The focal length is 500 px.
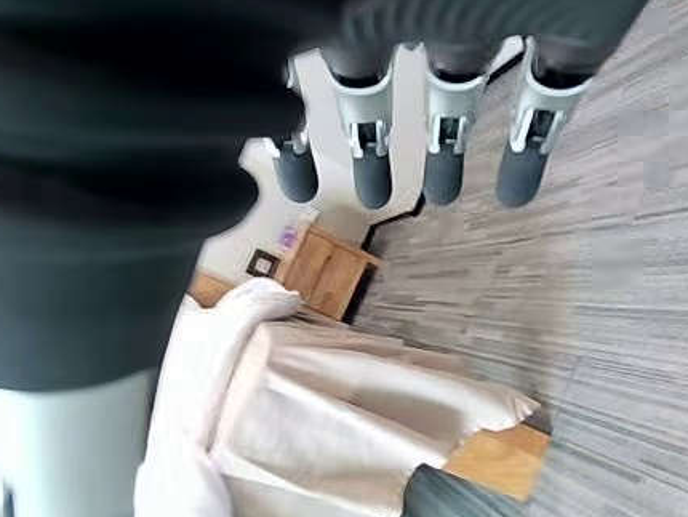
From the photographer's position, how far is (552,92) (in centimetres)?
11.9

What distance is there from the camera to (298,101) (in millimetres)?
74

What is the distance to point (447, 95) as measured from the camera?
0.456 ft

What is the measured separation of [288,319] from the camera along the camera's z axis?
3.372ft

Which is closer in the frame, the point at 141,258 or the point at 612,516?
the point at 141,258

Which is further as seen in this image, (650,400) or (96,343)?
(650,400)

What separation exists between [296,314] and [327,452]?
35.1 centimetres

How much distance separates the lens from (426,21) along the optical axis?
0.260 ft

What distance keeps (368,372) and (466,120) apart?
668 millimetres

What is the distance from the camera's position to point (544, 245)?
1118 millimetres

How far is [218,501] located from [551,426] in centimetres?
57.3

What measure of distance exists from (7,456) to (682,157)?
1.042 metres

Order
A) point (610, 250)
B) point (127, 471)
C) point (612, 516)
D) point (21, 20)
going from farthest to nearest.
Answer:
point (610, 250) > point (612, 516) > point (127, 471) > point (21, 20)

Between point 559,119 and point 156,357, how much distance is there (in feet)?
0.365

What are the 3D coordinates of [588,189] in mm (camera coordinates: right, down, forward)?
(517, -145, 1065)

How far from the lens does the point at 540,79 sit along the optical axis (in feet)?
0.381

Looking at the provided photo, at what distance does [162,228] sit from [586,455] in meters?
0.890

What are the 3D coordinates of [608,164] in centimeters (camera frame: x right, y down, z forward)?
(54.7, -19.4, 103.9)

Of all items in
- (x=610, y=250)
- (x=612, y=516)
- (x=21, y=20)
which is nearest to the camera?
(x=21, y=20)

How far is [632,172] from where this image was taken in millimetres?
966

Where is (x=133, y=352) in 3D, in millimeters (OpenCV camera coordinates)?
(-29, 13, 70)

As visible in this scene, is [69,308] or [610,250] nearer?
[69,308]

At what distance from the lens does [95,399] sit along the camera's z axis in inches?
2.70
